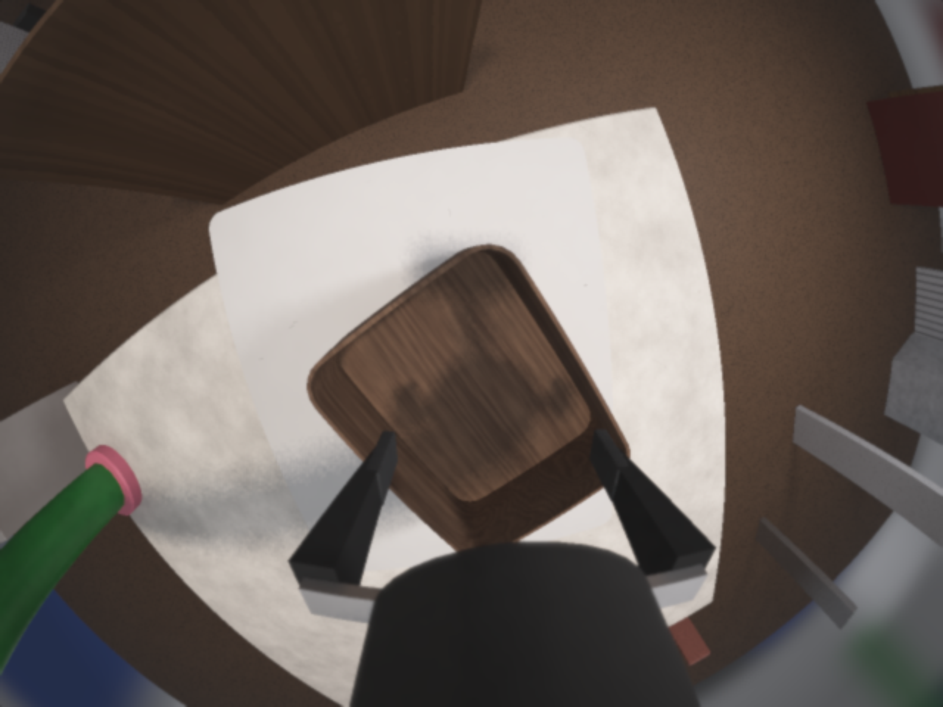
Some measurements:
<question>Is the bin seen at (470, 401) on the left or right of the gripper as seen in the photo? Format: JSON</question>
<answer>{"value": "left"}</answer>
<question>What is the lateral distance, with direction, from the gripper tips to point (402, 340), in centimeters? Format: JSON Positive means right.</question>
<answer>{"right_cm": -6.3}</answer>
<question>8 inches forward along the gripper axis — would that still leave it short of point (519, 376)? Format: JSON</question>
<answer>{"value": false}</answer>
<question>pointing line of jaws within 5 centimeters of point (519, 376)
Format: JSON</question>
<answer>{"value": true}</answer>
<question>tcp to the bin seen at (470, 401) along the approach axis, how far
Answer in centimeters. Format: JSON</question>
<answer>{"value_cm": 10.5}</answer>
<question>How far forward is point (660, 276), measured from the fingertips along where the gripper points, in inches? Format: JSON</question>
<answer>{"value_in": 5.0}</answer>
